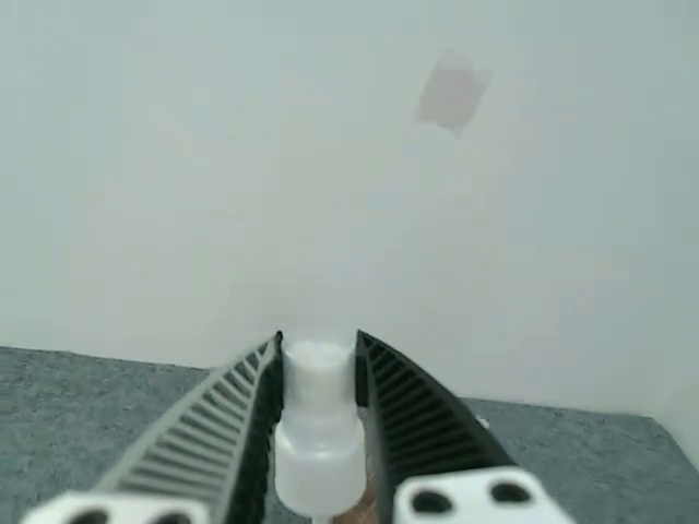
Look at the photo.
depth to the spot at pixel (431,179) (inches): 18.7
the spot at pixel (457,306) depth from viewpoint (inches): 21.6
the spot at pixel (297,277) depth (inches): 20.1
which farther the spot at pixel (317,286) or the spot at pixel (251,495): spot at pixel (317,286)
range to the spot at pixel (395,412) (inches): 3.9
